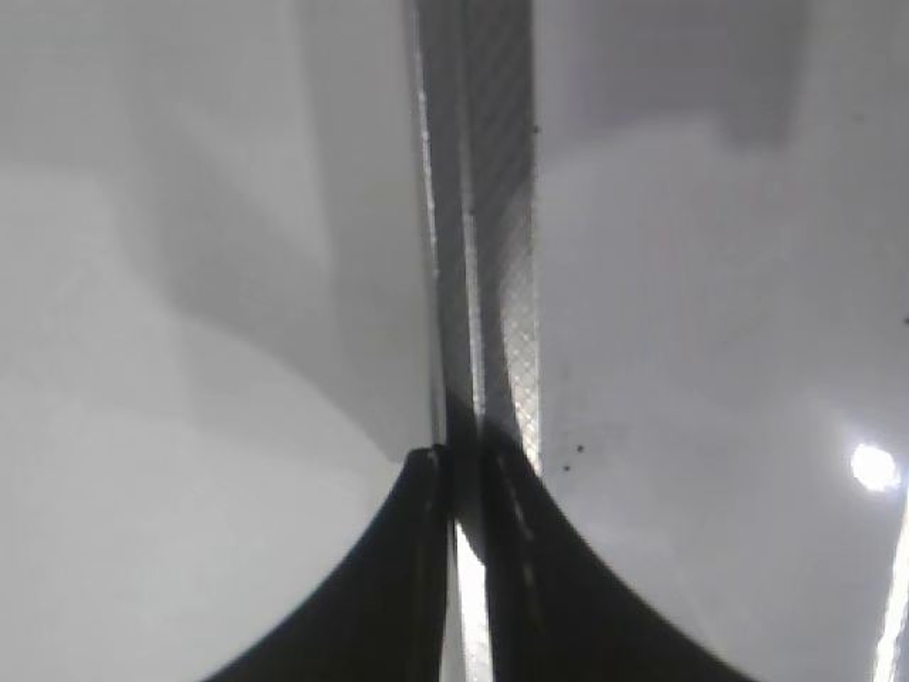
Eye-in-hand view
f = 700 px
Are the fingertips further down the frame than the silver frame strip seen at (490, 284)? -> yes
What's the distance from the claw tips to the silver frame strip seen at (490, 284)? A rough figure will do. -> 4 cm
